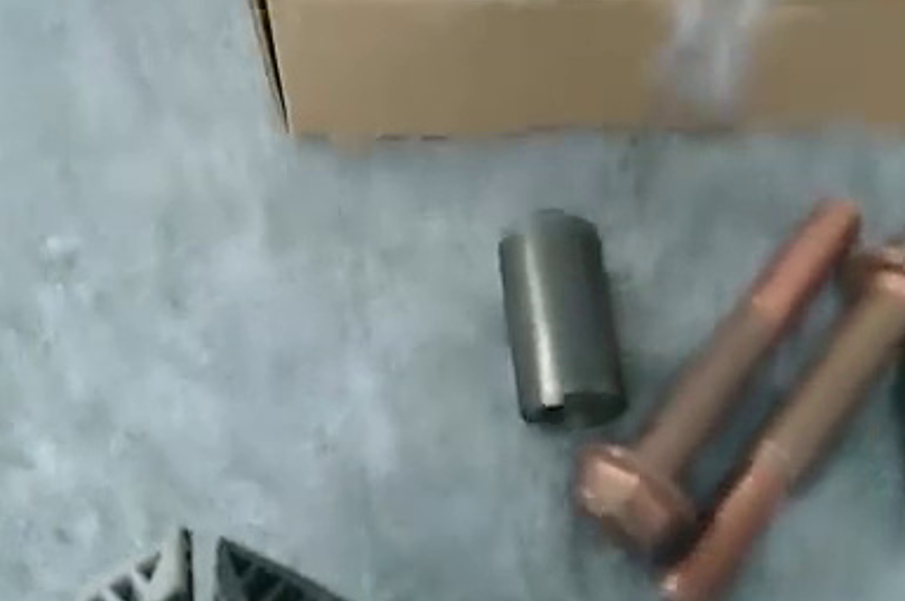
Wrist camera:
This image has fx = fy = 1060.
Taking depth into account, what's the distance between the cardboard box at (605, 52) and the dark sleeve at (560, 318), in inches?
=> 2.0
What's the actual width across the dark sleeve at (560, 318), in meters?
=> 0.018
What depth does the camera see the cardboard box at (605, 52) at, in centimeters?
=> 18.8
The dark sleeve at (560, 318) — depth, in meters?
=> 0.174
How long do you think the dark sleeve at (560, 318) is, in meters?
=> 0.037
